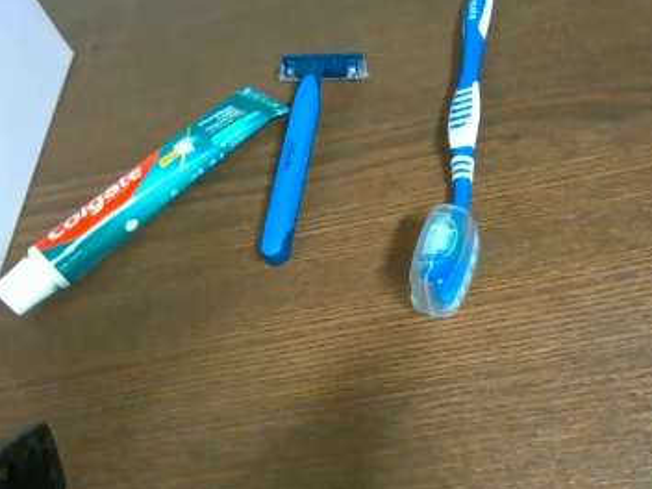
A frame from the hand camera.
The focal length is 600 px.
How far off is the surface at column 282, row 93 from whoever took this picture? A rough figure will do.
30cm.

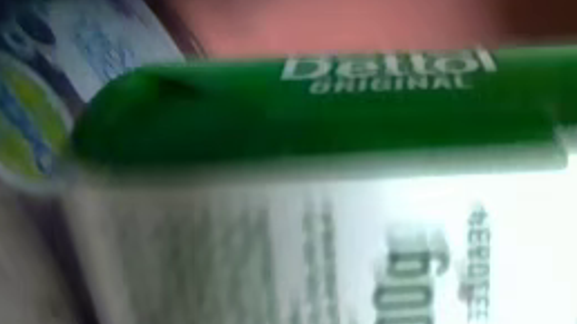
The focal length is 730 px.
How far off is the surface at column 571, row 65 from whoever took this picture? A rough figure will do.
6cm.

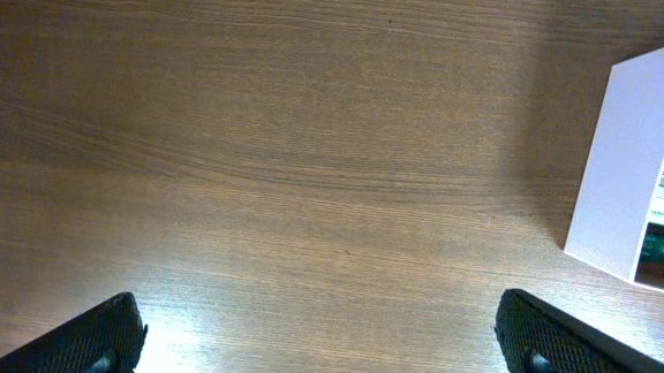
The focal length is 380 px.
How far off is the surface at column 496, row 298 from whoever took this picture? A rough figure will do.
39cm.

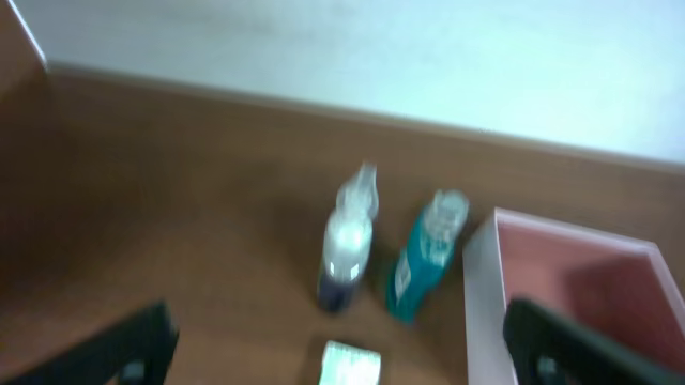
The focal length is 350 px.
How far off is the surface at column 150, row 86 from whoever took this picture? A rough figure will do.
61cm.

